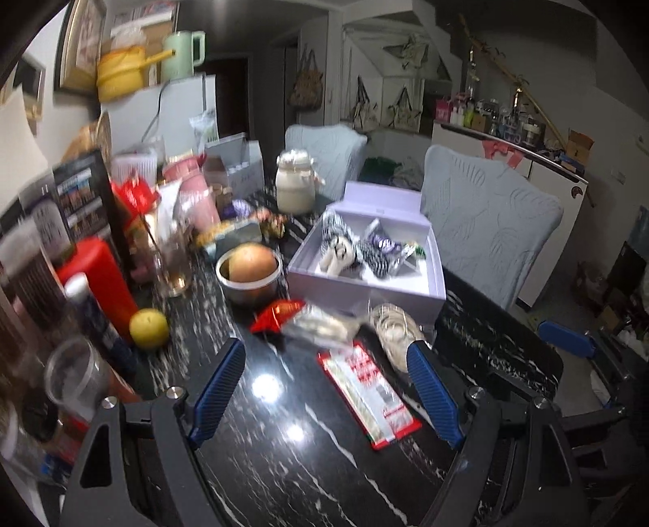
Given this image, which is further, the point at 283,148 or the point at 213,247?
the point at 283,148

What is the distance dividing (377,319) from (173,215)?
40.8cm

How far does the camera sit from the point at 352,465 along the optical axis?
0.190 metres

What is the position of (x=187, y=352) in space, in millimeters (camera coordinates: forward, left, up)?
(287, 182, -104)

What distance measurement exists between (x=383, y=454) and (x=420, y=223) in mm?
418

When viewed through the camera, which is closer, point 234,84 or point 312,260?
point 312,260

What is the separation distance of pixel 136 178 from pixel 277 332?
0.478m

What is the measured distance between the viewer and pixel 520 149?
3.271 ft

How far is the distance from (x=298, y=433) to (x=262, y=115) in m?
3.793

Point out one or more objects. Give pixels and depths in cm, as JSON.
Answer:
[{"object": "table", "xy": [284, 466], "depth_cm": 18.7}, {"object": "box", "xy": [365, 284], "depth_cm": 31.9}, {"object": "bowl", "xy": [248, 280], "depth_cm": 32.4}]

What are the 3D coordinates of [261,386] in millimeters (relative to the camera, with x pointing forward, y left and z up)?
(260, 72, -129)

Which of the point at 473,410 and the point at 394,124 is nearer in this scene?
the point at 473,410

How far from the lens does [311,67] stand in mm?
1730

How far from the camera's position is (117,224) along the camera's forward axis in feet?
1.008

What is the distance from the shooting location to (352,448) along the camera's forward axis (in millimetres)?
206

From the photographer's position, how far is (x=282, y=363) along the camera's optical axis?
0.288 meters

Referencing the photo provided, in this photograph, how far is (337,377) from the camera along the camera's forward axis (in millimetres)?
267

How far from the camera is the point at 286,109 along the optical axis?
2.594 m
